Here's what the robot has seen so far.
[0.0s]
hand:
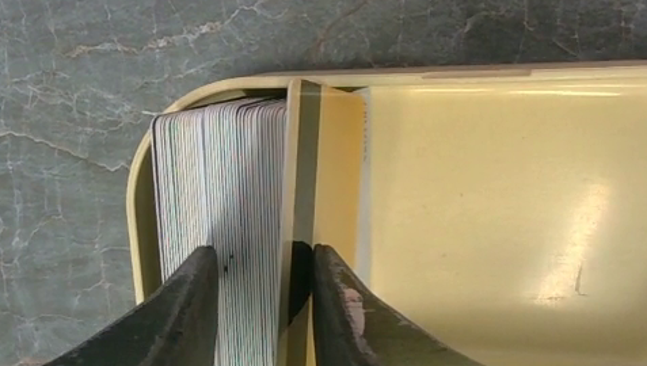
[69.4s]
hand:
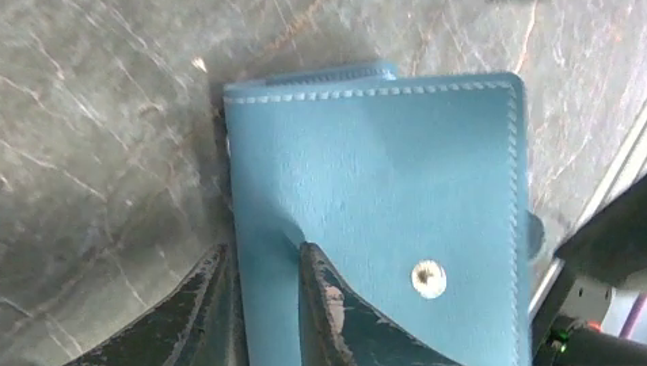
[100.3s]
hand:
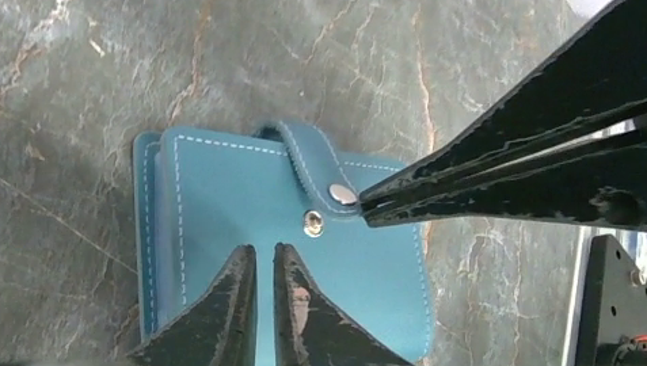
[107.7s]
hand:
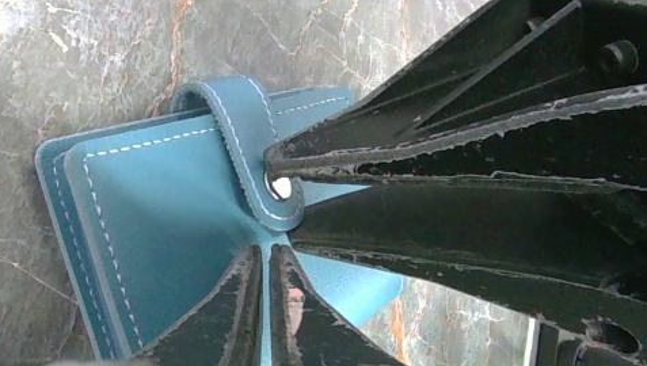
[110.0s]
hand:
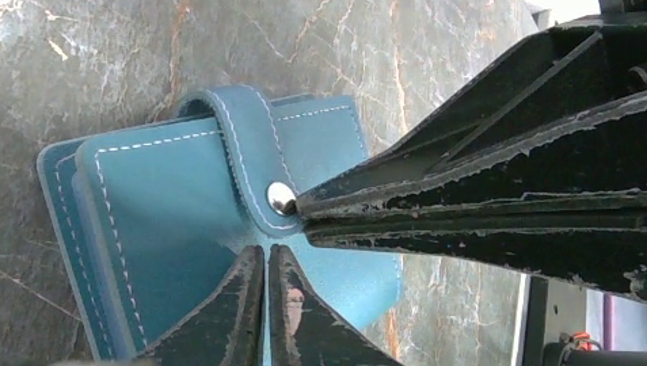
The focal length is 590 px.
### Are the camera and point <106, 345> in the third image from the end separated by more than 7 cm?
Yes

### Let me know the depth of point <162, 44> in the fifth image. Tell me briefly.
It's roughly 15.8 cm from the lens.

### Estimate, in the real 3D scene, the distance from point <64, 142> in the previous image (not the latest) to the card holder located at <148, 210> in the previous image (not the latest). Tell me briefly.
That's roughly 2.4 cm.

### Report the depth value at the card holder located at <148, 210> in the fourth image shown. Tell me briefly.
About 12.8 cm from the camera.

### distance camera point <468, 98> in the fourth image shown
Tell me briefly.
That's 13.2 cm.

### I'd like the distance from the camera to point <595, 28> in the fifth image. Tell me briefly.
That's 13.6 cm.

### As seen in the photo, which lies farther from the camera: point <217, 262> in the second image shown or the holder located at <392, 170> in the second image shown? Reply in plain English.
The holder located at <392, 170> in the second image shown, I'd say.

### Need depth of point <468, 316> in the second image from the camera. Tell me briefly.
Estimated at 15.9 cm.

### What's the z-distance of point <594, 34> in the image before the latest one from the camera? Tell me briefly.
12.9 cm.

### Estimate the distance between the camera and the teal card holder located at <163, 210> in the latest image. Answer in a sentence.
The camera is 12.8 cm from the teal card holder located at <163, 210> in the latest image.

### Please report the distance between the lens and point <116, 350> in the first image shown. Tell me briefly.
Estimated at 8.1 cm.

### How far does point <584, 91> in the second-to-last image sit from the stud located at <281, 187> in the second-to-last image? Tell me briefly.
Close to 7.4 cm.

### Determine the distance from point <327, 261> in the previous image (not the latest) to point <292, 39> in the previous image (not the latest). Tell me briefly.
roughly 8.1 cm

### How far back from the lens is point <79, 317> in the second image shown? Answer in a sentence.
The camera is 13.2 cm from point <79, 317> in the second image shown.

